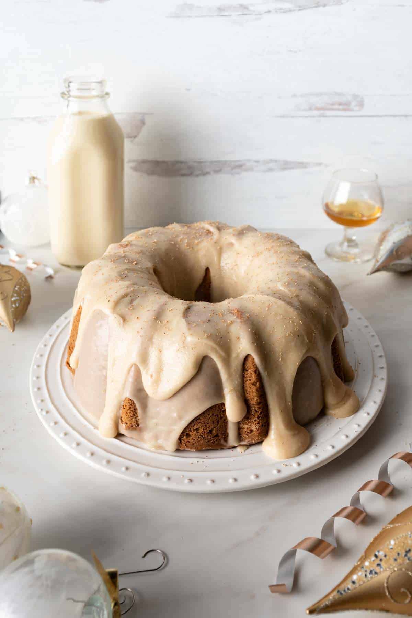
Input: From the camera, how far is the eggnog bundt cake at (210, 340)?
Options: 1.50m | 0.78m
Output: 0.78m
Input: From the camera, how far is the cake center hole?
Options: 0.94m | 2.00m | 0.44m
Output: 0.94m
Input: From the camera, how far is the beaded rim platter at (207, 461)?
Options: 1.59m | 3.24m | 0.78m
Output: 0.78m
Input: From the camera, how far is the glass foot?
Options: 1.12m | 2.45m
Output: 1.12m
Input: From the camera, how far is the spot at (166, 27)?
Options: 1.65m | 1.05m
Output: 1.05m
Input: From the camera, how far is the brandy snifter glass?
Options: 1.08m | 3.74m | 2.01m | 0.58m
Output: 1.08m
